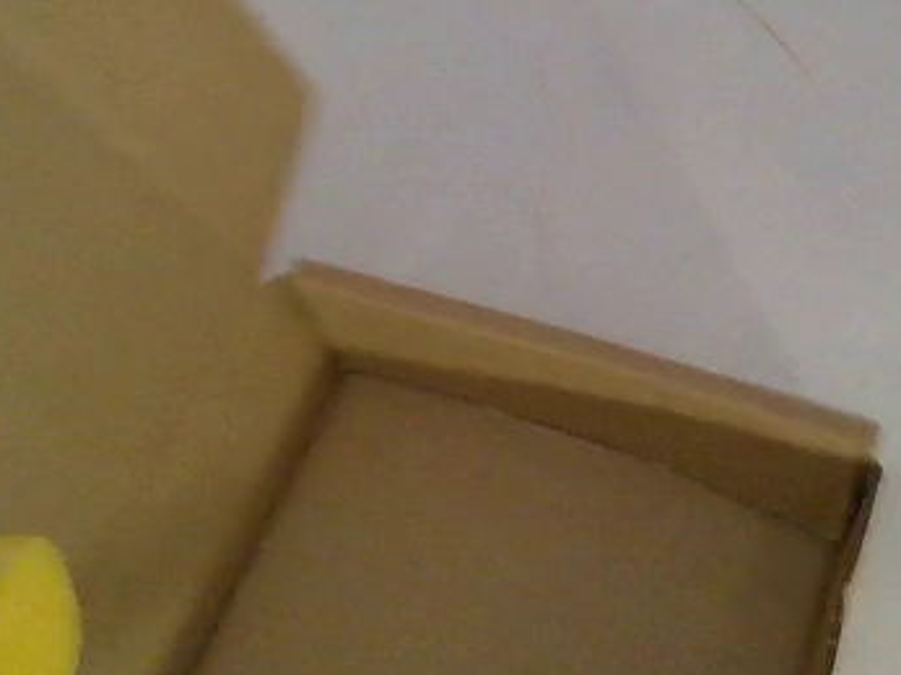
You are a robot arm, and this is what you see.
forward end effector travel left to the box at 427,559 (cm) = 14
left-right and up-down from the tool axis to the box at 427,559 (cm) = left: 4 / down: 14
